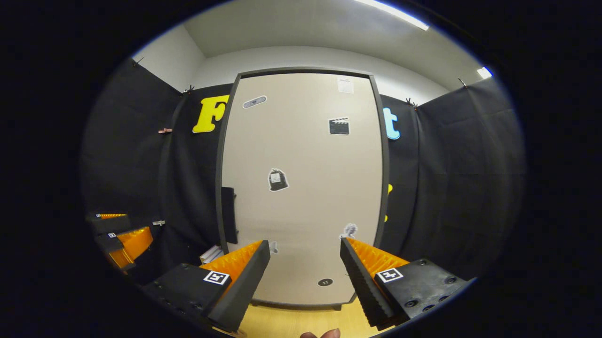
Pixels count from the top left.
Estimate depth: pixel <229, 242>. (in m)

Somewhere near 0.32 metres.

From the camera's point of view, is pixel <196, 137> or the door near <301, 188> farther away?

My answer is pixel <196, 137>.

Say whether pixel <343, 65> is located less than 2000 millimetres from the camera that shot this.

Yes

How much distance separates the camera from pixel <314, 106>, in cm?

Pixel <314, 106> sits about 33 centimetres away.

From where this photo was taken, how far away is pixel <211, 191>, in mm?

Maybe 743 millimetres.

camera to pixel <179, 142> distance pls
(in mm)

690 millimetres or so.

